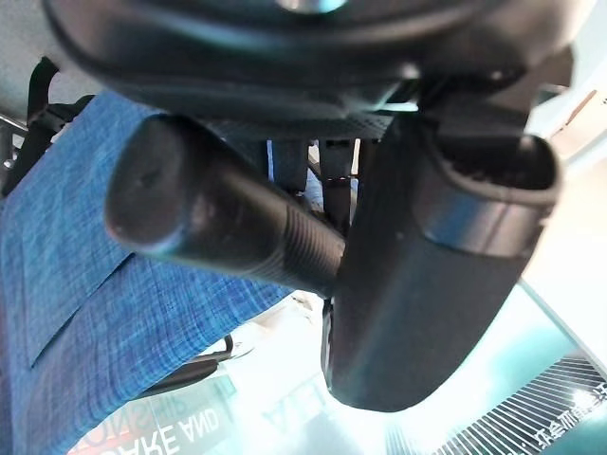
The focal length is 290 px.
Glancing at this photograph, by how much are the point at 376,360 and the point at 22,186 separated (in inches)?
21.07

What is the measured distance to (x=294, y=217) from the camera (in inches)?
2.91

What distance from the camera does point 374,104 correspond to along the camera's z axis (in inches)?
2.13

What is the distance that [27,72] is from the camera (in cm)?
55.4

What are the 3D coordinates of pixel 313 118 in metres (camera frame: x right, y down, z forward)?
(-0.001, -0.025, 0.061)

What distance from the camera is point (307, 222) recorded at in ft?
0.258

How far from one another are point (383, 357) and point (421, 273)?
0.027m

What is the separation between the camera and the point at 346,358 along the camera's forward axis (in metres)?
0.076

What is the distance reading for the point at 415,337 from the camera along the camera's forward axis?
63 millimetres

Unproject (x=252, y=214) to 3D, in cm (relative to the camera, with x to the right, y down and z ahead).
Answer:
(-1.4, -0.5, 6.0)

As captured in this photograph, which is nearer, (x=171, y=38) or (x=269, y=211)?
(x=171, y=38)

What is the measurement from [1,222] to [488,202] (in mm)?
574

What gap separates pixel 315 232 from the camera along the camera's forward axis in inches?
3.15

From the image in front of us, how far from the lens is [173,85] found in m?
0.048

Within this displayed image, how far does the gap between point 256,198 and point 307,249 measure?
22 mm

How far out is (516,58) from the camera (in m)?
0.045

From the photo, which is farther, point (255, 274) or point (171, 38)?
point (255, 274)

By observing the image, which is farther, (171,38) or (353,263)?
(353,263)

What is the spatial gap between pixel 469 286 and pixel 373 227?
2.1cm

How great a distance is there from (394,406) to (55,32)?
0.340 ft

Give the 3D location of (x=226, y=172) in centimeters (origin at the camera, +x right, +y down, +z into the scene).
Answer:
(-1.7, -1.3, 5.5)
